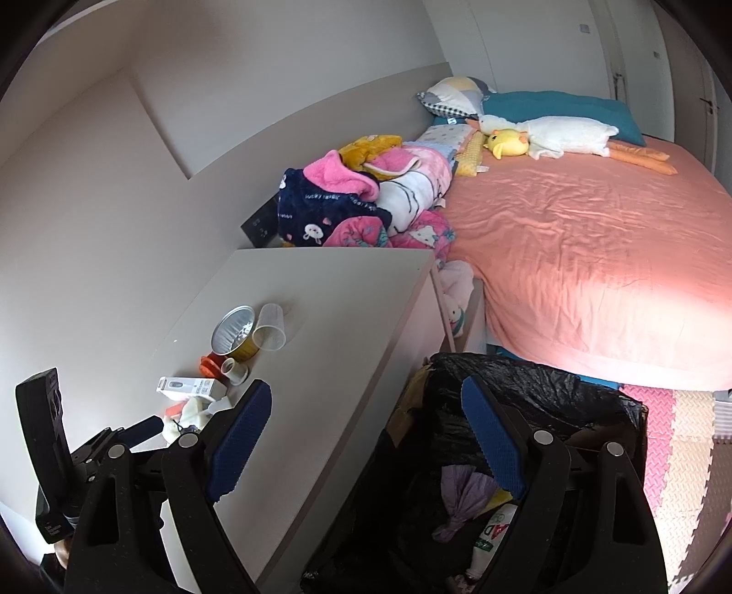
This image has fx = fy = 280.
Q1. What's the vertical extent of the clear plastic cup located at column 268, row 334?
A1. approx. 3.7 cm

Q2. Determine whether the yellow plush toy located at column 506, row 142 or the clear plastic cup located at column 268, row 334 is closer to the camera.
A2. the clear plastic cup

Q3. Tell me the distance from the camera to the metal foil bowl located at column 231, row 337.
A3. approx. 38.8 cm

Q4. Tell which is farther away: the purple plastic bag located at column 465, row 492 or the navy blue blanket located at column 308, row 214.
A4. the navy blue blanket

